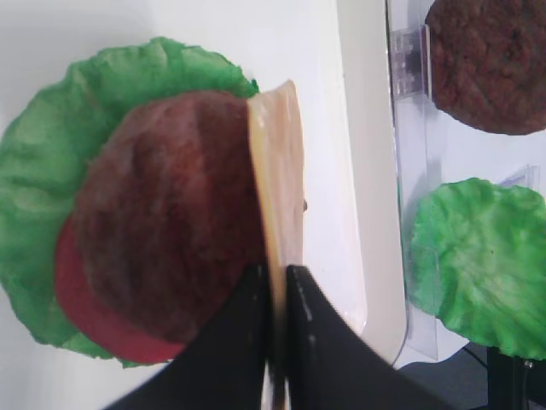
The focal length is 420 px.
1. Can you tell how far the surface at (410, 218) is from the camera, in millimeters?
269
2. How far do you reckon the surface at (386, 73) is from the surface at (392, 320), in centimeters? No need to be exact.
15
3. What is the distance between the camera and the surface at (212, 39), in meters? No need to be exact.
0.18
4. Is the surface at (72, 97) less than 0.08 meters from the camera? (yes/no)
no
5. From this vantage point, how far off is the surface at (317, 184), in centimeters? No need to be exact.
23
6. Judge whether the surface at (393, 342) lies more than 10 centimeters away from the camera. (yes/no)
yes
